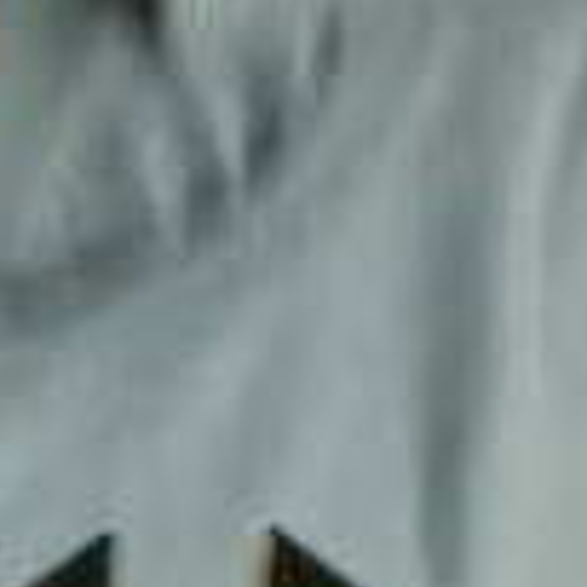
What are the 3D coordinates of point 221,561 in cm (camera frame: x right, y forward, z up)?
(-1.8, 35.2, -6.9)

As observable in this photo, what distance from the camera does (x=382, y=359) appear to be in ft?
1.17

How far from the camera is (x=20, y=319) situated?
29.1cm

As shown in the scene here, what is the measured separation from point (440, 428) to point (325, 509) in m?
0.04

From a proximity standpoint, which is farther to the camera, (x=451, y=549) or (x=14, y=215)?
(x=451, y=549)

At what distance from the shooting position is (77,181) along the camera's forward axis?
28.7 centimetres

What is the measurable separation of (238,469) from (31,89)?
0.382ft

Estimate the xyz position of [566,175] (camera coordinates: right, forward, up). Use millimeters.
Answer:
(70, 364, 30)

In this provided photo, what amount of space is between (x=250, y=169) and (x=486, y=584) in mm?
170

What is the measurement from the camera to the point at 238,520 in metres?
0.35

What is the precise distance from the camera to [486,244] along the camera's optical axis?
35.9 centimetres

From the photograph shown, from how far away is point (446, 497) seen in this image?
0.39m

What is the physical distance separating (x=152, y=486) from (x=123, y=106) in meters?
0.10

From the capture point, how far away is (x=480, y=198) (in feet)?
1.15

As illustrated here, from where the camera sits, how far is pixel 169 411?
0.32 meters

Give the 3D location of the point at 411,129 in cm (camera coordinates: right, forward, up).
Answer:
(2.7, 33.1, 3.8)

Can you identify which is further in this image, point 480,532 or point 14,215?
point 480,532

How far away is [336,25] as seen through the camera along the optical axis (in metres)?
0.31

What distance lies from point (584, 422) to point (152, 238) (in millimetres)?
165

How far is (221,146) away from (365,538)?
0.13 metres
